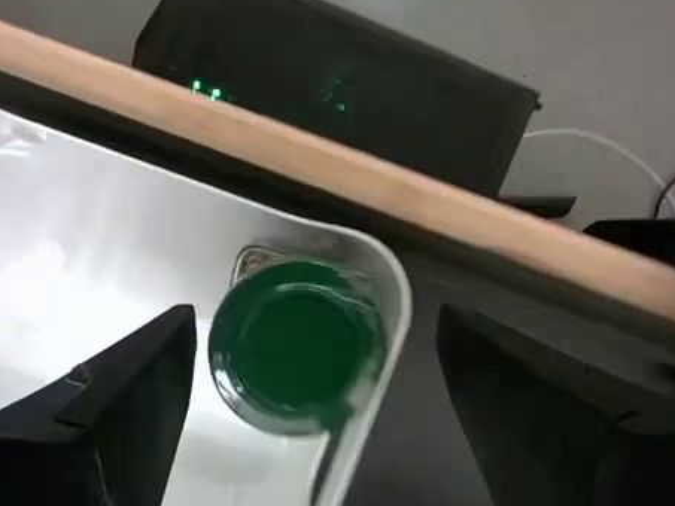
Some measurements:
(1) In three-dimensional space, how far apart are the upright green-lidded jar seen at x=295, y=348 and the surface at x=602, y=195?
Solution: 118.2 centimeters.
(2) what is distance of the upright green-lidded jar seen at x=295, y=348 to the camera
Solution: 12.0 centimeters.
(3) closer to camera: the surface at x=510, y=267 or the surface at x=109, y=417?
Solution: The surface at x=109, y=417.
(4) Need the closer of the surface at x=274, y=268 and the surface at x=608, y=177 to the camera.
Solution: The surface at x=274, y=268.
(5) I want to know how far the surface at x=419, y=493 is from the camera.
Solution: 24.5 centimeters.
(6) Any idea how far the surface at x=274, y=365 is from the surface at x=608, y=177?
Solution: 119.9 centimeters.
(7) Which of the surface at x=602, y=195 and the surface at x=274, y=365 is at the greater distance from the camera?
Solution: The surface at x=602, y=195.
